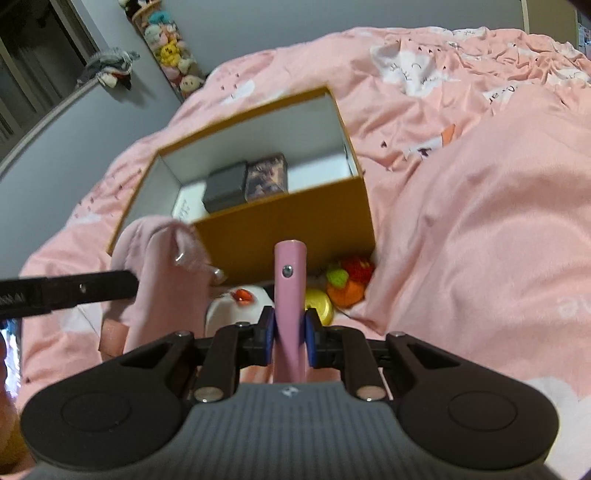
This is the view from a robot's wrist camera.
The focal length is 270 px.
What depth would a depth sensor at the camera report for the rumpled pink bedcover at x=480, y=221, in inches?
6.7
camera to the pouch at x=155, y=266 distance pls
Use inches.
6.6
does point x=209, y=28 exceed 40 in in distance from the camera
Yes.
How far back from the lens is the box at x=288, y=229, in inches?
10.0
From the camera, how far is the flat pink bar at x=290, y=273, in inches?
5.4
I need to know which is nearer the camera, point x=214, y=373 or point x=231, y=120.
point x=214, y=373
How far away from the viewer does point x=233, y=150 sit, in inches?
16.4
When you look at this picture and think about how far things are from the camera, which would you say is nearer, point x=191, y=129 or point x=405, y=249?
point x=405, y=249
